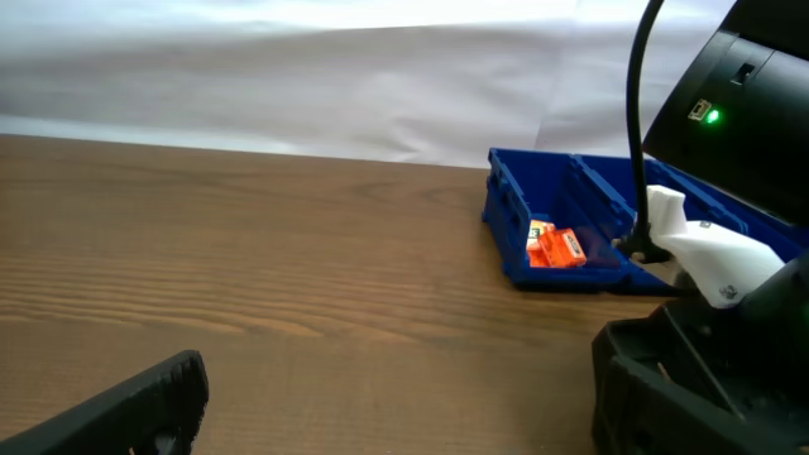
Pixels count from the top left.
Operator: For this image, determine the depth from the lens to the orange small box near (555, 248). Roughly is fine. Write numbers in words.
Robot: thirty-nine centimetres
